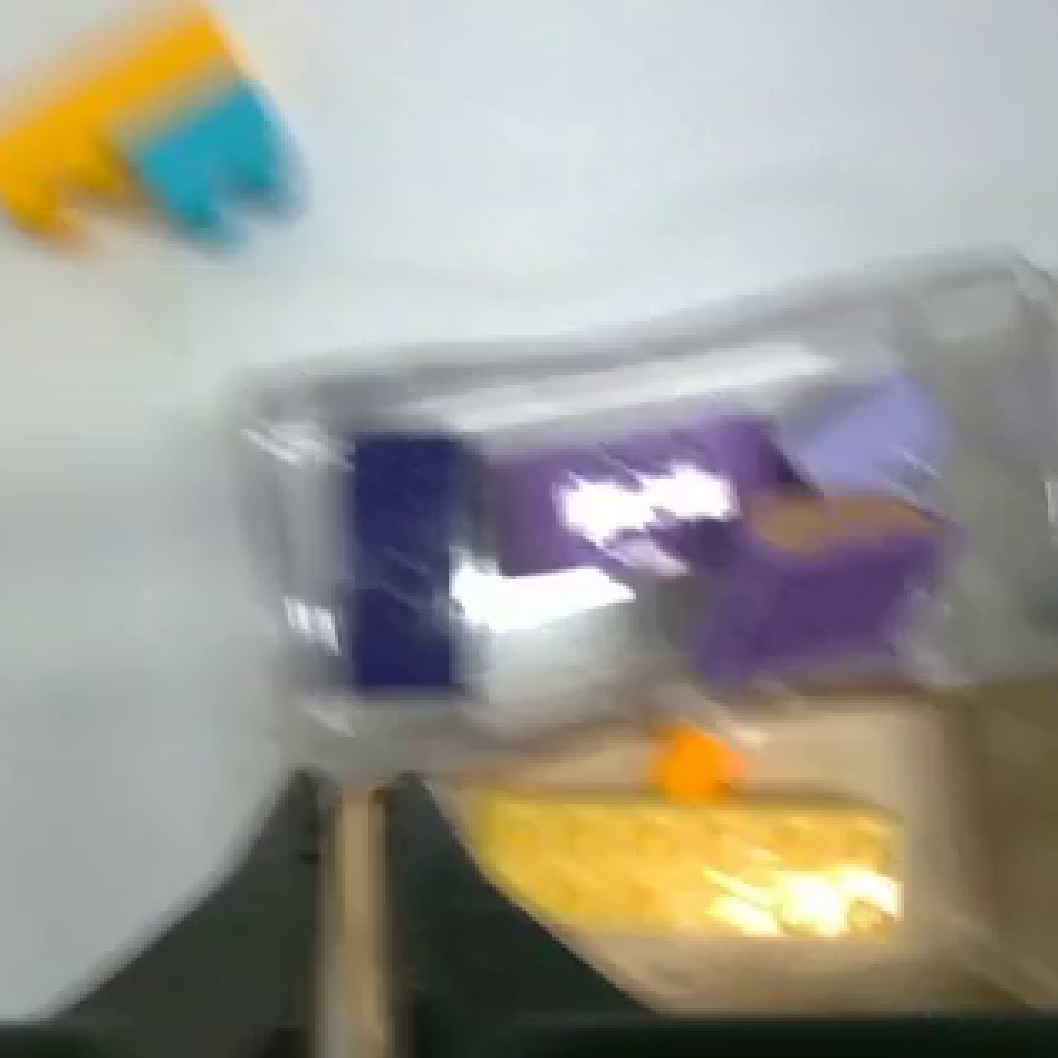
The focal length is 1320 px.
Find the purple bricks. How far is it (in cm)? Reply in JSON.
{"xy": [758, 527], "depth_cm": 26.9}
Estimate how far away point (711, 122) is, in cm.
31.5
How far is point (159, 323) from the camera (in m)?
0.318
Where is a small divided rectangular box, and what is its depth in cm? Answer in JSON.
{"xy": [691, 333], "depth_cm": 31.7}
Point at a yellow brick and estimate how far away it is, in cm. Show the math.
Pixel: (691, 858)
Opposite edges: (677, 945), (681, 802)
Apparent size = sqrt((681 - 677)^2 + (945 - 802)^2) = 143 px
Physical size ≈ 3.4 cm
Distance from the camera = focal length * physical size / apparent size = 1320 * 3.4 / 143 = 31.4 cm
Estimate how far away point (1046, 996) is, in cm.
28.8
